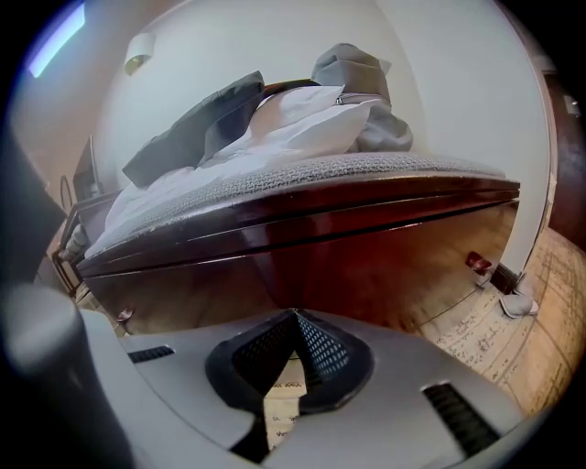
Operator: What is the distance between the camera and point (319, 152)?
[A] 311 millimeters [B] 220 millimeters [C] 156 millimeters
Robot: [C]
Operator: am i right that point (245, 200) is further from camera than point (240, 114)
[A] No [B] Yes
Robot: [A]
Operator: which one is more distant point (222, 121) or point (198, 203)
[A] point (198, 203) [B] point (222, 121)
Robot: [B]
